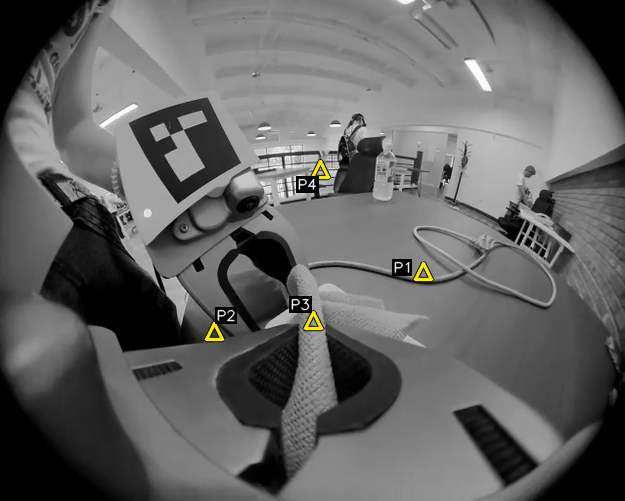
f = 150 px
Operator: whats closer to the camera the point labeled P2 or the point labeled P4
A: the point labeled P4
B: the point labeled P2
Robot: B
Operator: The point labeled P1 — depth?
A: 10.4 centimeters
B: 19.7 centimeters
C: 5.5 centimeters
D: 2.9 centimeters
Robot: B
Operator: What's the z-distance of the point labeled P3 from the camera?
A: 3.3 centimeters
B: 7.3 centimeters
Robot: B
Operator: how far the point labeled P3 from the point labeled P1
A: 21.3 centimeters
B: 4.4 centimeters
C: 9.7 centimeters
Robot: A
